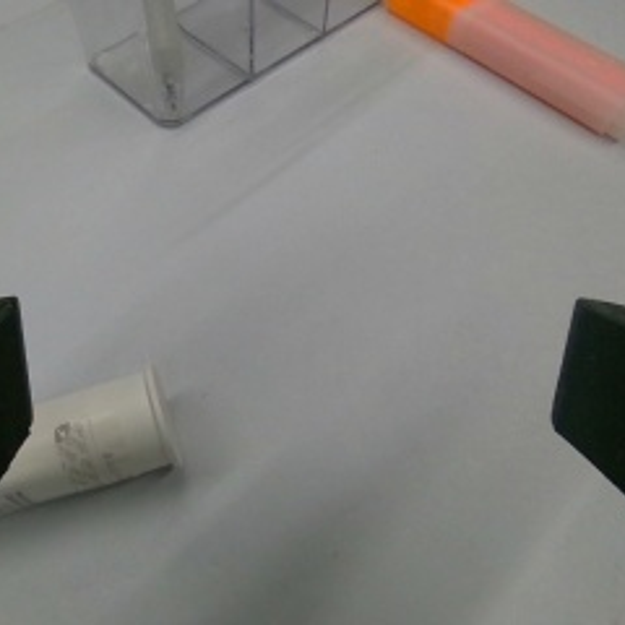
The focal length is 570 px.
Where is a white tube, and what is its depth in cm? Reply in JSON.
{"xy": [97, 441], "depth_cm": 13.0}
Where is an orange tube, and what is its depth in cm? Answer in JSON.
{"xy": [574, 76], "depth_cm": 20.6}
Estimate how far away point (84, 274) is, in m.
0.183
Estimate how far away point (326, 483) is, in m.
0.147
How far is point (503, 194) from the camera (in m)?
0.196
